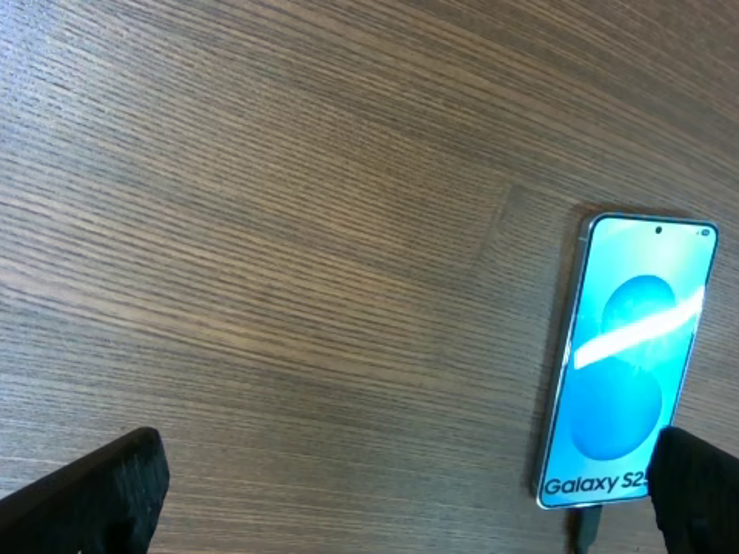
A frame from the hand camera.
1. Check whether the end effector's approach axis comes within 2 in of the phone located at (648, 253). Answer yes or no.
no
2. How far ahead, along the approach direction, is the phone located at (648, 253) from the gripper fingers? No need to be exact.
5 in
